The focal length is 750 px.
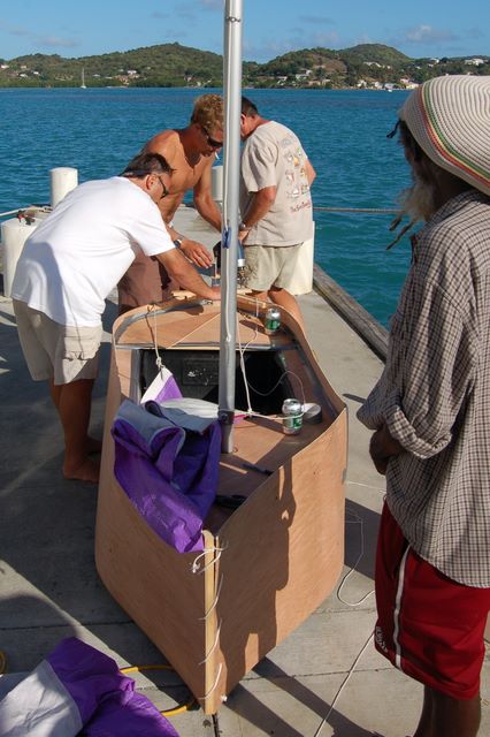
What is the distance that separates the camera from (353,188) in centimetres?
2711

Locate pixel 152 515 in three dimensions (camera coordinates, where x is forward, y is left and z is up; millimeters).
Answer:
(2234, 277, -439)

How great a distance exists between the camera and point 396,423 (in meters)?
1.64

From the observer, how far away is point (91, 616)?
288cm

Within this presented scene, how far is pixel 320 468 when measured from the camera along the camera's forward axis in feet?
8.37

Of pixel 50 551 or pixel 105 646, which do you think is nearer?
pixel 105 646

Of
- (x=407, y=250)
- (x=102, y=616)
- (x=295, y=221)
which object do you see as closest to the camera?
(x=102, y=616)

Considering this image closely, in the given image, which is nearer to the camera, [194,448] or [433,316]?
[433,316]

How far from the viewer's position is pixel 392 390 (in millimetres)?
1684

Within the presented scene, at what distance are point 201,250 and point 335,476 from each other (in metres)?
1.81

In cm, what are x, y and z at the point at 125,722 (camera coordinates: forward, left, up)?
(214, 34, -102)

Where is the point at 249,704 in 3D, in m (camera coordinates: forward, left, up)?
(2.49, -0.01, -1.12)

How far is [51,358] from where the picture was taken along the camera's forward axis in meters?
3.68

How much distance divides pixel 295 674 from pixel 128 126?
2346 inches

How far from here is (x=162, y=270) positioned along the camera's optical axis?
185 inches

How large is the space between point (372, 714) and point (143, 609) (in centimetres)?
86

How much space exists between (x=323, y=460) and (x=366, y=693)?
0.81 metres

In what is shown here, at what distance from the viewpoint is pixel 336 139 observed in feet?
157

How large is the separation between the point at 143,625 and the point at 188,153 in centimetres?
286

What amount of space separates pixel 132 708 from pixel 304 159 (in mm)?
3979

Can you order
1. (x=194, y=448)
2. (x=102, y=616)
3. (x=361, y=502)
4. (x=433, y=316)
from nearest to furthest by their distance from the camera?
(x=433, y=316) < (x=194, y=448) < (x=102, y=616) < (x=361, y=502)

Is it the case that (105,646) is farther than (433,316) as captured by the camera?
Yes

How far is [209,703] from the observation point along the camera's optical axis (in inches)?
92.9
